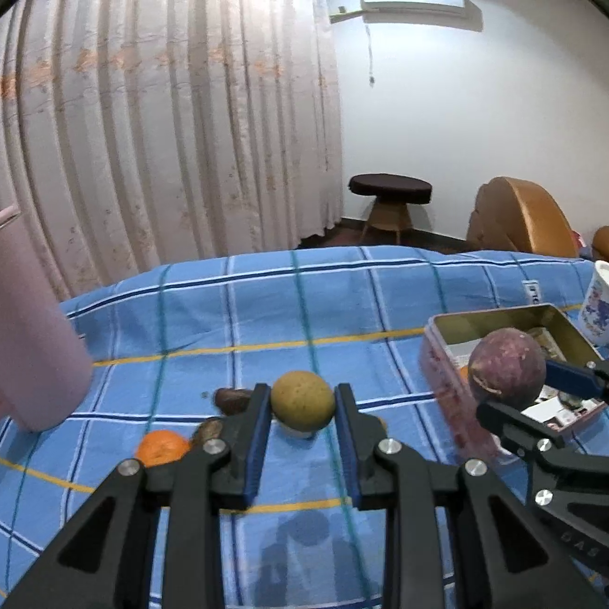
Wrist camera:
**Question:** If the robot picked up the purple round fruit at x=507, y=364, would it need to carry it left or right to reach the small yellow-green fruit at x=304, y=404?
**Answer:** left

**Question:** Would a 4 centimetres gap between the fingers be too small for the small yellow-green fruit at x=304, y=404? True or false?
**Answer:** false

